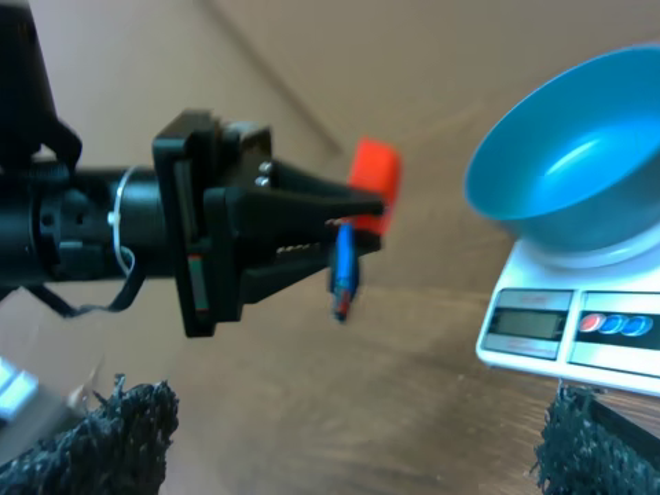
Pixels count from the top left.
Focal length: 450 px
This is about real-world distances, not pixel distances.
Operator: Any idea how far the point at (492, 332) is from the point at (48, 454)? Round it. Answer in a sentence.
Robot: That's roughly 13 inches.
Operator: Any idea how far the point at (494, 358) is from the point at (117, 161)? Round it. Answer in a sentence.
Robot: That's roughly 31 inches.
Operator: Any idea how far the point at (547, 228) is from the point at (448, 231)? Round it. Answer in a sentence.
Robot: That's roughly 9 inches.
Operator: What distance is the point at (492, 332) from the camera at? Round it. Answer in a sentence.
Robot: I'd estimate 14 inches.
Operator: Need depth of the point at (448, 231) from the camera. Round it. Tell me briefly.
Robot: Approximately 21 inches.
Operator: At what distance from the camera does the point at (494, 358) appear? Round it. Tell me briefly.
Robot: Estimated at 13 inches.
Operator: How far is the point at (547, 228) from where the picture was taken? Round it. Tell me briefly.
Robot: 11 inches, roughly.
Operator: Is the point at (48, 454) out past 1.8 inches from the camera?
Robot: Yes.
